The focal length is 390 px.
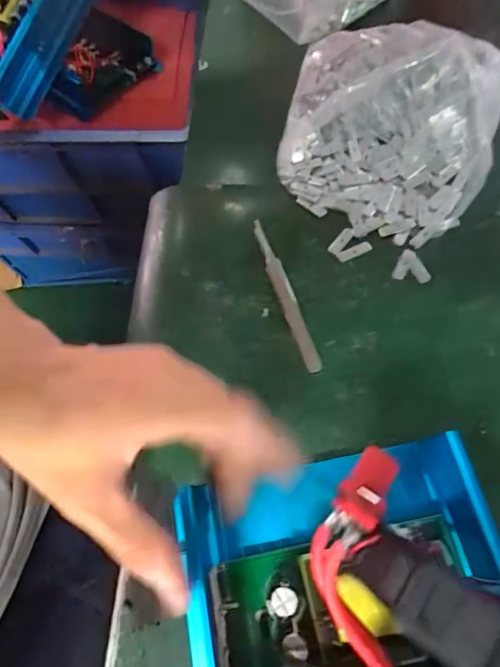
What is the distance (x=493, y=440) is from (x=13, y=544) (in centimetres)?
35.5

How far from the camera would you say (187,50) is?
2.089 ft

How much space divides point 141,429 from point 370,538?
0.316 feet

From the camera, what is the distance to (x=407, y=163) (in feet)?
1.03

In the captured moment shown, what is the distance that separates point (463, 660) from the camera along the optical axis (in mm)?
110

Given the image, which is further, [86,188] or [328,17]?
[86,188]

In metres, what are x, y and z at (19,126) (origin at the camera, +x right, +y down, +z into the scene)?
(-0.310, -0.278, 0.531)

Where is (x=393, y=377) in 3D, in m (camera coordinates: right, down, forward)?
(0.094, 0.028, 0.257)

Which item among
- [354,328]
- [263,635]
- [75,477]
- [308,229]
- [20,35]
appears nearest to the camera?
[75,477]

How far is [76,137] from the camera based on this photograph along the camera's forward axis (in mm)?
536

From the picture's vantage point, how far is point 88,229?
783mm

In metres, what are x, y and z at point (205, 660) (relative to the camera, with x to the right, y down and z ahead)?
(-0.020, 0.150, 0.181)

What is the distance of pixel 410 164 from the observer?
0.31 metres

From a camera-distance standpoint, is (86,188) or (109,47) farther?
(86,188)

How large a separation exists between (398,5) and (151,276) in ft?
1.27

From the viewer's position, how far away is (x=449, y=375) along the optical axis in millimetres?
256

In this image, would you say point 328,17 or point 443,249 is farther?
point 328,17

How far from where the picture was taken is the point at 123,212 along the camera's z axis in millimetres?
714

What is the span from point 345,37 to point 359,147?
10.4cm

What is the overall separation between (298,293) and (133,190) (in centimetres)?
46.6

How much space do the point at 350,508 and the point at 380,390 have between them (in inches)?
4.76

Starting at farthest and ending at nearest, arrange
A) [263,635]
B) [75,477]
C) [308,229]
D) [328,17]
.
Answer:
[328,17] → [308,229] → [263,635] → [75,477]

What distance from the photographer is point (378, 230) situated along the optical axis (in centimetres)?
29.6
